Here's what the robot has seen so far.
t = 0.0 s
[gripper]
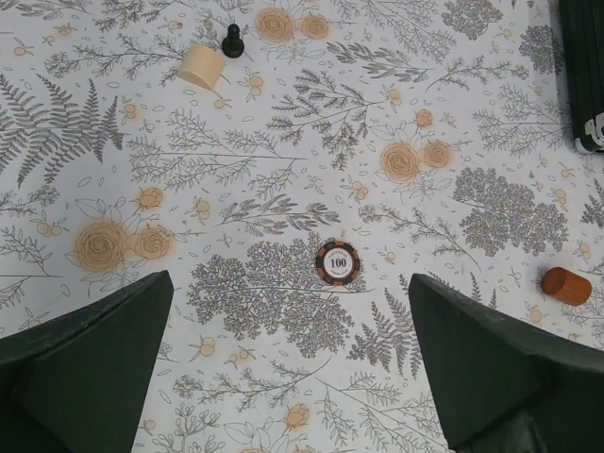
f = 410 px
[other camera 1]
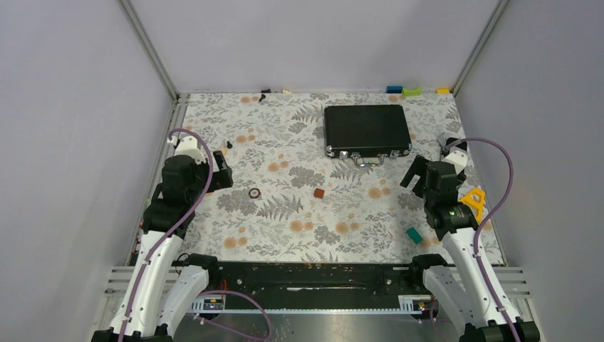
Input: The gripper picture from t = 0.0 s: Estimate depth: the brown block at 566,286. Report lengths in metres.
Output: Approx. 0.372 m
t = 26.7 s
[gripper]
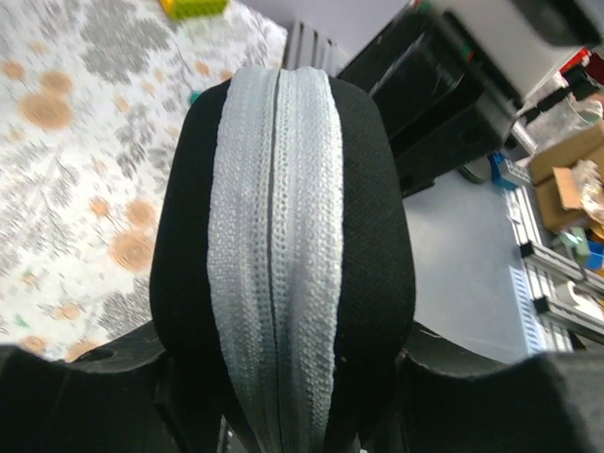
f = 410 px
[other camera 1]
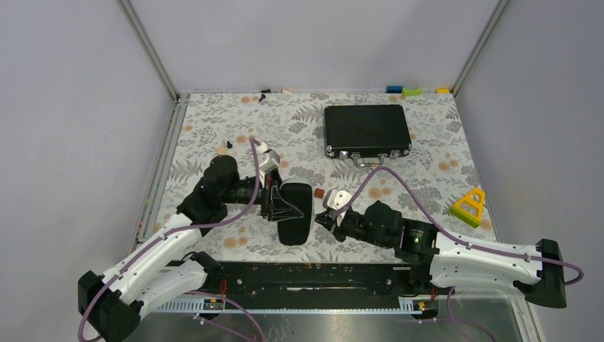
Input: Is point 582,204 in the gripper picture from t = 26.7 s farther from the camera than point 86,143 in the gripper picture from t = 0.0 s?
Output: Yep
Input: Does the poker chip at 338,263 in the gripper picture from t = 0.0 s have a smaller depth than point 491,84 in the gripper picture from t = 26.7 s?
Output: Nope
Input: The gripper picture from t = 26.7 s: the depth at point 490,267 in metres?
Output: Approx. 0.681 m
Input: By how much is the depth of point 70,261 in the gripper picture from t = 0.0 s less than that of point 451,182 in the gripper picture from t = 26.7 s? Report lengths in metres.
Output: 0.421 m
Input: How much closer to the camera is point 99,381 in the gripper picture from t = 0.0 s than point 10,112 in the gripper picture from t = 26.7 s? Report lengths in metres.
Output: 0.290 m
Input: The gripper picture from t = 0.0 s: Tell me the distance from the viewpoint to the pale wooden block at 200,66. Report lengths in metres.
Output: Approx. 0.363 m
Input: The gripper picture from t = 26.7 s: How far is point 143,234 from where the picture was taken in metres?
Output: Approx. 0.395 m
